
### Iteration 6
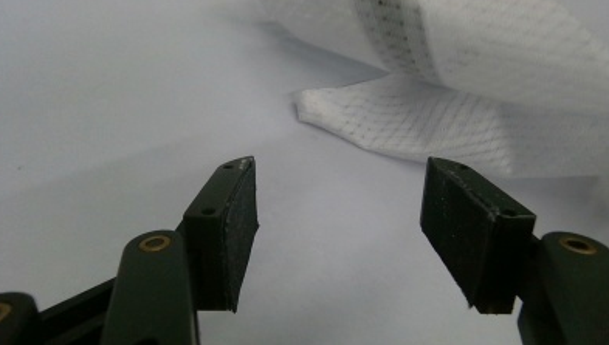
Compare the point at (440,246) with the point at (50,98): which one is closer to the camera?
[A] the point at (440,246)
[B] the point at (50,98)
[A] the point at (440,246)
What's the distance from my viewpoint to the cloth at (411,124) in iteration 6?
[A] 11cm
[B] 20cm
[B] 20cm

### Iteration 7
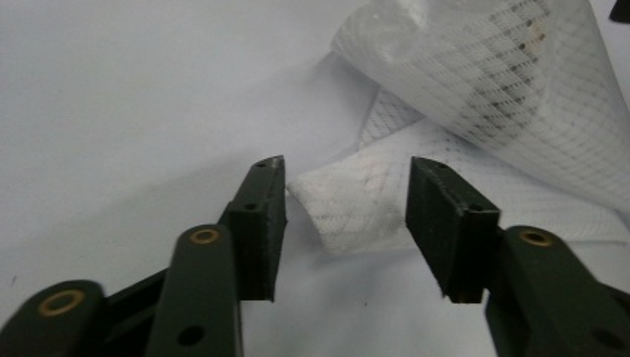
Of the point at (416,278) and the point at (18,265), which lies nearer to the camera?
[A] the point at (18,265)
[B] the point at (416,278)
[A] the point at (18,265)
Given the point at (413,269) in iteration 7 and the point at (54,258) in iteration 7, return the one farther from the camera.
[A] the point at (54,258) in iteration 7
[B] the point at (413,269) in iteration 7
[B] the point at (413,269) in iteration 7
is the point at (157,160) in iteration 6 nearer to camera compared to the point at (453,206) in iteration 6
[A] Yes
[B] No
[B] No
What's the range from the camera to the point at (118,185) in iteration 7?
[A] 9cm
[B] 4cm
[A] 9cm
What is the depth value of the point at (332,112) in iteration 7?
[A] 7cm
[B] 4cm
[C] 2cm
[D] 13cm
[D] 13cm
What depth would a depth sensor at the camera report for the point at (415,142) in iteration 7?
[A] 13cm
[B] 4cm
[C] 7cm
[A] 13cm
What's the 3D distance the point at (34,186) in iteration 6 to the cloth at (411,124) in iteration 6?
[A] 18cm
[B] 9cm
[A] 18cm
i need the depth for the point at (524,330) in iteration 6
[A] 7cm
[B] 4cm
[A] 7cm
